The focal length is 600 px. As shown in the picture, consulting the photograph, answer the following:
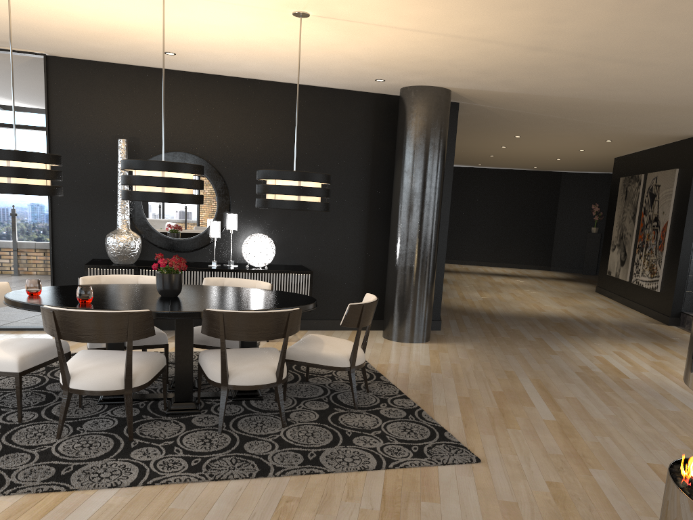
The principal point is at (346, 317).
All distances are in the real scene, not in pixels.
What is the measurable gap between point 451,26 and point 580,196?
13488 millimetres

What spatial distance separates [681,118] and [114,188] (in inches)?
261

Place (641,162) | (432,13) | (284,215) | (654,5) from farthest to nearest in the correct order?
1. (641,162)
2. (284,215)
3. (432,13)
4. (654,5)

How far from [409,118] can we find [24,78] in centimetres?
383

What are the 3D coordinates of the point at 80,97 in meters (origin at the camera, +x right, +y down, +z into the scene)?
(-2.65, -2.19, 5.96)

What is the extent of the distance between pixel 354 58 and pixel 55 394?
368 centimetres

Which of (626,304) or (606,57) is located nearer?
(606,57)

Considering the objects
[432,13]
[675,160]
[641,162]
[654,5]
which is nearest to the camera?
[654,5]

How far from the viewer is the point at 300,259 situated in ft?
22.5

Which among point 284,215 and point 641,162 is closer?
point 284,215

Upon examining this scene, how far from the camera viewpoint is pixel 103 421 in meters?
3.83

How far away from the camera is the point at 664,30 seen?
3.98 meters

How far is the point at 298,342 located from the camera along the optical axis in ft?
14.8

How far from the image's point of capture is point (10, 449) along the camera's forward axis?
3.36m

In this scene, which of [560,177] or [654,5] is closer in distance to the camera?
[654,5]

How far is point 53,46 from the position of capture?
5.45 metres

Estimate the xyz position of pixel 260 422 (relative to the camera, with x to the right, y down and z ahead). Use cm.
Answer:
(-57, 70, 397)

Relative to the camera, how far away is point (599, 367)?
608 cm

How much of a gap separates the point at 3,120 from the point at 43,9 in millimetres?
1882

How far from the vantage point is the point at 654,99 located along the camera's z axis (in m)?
6.21

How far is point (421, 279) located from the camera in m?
6.57

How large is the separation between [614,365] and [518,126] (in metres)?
4.04

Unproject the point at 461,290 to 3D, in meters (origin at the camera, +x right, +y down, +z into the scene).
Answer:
(2.23, -0.52, 11.54)
